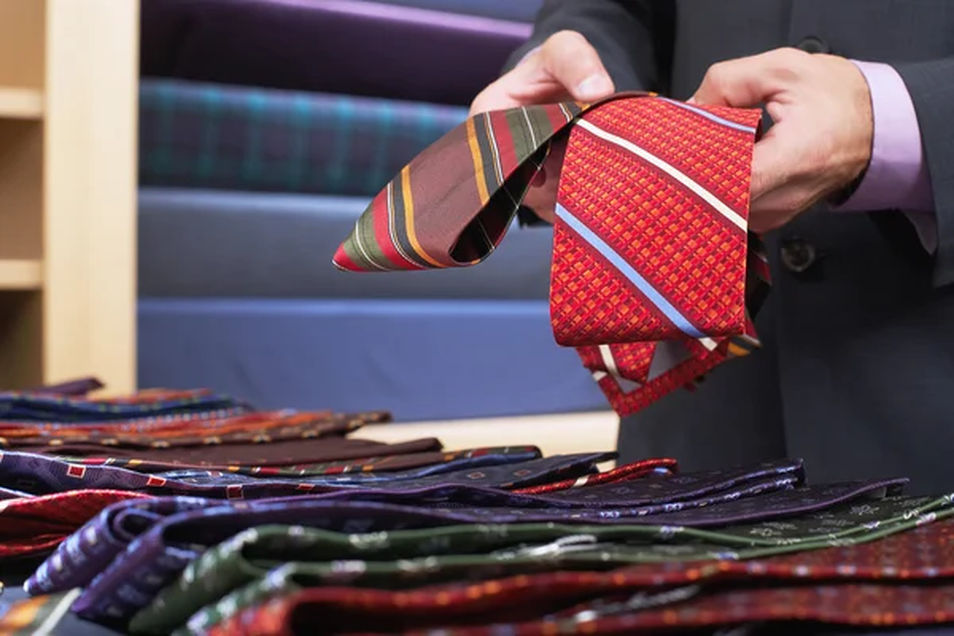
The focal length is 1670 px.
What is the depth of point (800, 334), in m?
0.973
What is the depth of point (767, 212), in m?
0.766
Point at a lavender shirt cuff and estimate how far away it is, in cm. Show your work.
Position in the image: (895, 156)
Edges: (880, 64), (926, 248)
Apparent span = √((926 − 880)² + (248 − 64)²) = 190 px
Physical span ≈ 9.0 cm
Depth = focal length × physical span ÷ apparent span = 1670 × 9.0 ÷ 190 = 79.1 cm
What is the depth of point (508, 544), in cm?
59.2
